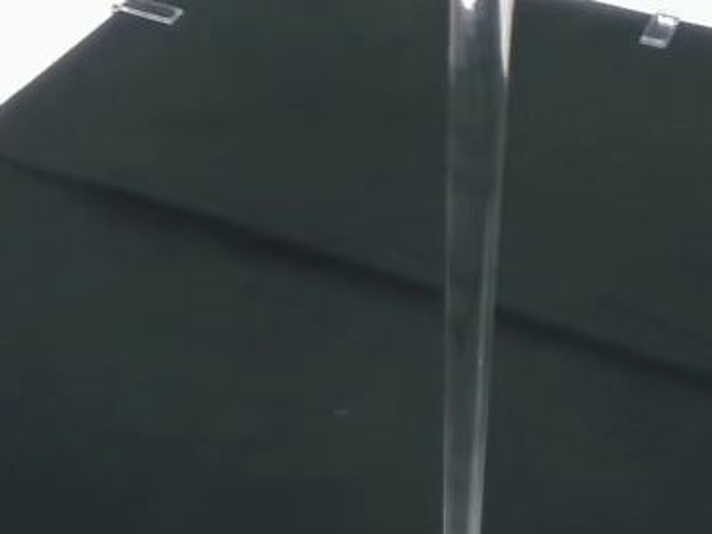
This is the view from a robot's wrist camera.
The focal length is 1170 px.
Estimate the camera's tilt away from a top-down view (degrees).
49

